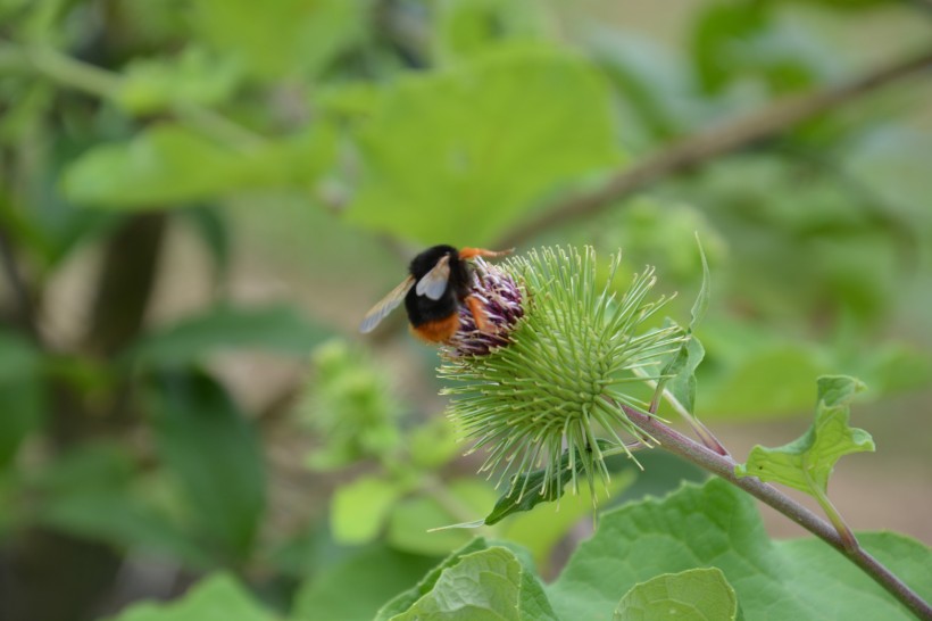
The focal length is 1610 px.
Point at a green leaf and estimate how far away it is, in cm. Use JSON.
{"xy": [191, 167], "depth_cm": 36.4}
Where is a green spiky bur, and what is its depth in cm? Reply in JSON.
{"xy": [559, 371], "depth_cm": 20.7}
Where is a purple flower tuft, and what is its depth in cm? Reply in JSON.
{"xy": [494, 308], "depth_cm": 21.3}
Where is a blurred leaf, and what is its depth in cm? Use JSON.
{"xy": [481, 143], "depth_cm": 33.8}
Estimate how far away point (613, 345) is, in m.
0.211
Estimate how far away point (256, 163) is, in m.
0.363
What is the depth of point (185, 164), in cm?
36.3
